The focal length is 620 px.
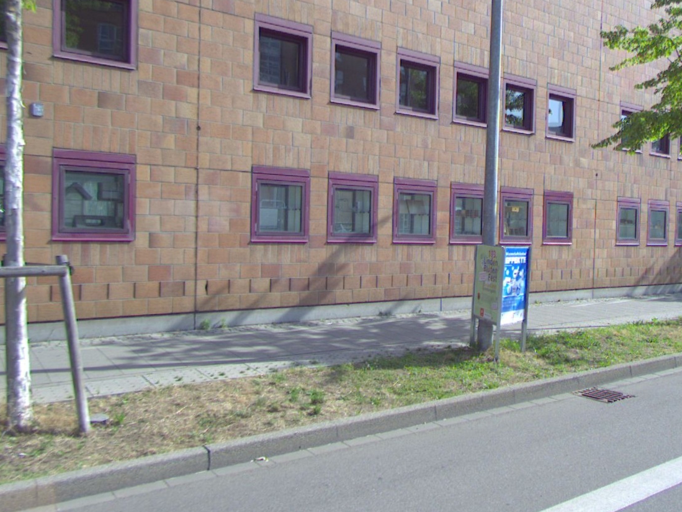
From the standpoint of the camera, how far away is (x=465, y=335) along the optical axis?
812 centimetres

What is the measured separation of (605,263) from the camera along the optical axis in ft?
41.6

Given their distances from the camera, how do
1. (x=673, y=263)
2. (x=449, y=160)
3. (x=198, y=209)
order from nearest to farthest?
(x=198, y=209)
(x=449, y=160)
(x=673, y=263)

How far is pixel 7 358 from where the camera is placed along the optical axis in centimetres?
643

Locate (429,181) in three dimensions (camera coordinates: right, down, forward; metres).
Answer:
(1.48, -1.20, 10.10)

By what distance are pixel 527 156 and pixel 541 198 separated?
0.86m

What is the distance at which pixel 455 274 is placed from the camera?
10494 mm

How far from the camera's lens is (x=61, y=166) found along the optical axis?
24.1 feet

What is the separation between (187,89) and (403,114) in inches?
135

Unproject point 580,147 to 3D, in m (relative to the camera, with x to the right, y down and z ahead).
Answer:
(4.86, -2.12, 12.07)

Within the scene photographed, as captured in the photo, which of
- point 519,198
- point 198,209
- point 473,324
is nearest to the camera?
point 473,324

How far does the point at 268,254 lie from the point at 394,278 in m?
2.21

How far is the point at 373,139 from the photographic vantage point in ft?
31.2

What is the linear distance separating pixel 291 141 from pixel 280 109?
46cm

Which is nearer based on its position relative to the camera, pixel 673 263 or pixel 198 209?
pixel 198 209

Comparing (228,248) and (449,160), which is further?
(449,160)

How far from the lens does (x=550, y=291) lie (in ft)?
38.8

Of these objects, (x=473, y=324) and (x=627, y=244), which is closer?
(x=473, y=324)

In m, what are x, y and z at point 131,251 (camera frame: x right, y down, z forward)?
(-2.53, -0.06, 7.81)

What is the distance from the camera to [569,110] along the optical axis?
472 inches

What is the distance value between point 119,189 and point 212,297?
5.70 ft

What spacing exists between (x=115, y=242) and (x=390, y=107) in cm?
451

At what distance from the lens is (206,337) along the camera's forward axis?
7658 millimetres
